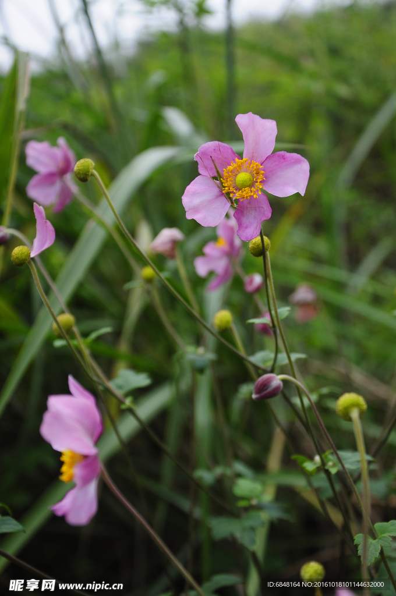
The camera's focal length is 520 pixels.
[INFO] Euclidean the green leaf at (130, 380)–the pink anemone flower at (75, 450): 0.05 m
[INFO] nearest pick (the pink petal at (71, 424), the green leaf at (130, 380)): The pink petal
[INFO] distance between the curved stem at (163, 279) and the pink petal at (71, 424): 0.06 m
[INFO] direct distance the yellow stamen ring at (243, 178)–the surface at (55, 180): 0.14 m
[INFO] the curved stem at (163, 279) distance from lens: 0.20 m
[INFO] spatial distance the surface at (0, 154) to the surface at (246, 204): 0.20 m
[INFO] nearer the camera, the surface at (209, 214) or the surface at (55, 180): The surface at (209, 214)
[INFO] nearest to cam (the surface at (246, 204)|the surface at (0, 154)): The surface at (246, 204)
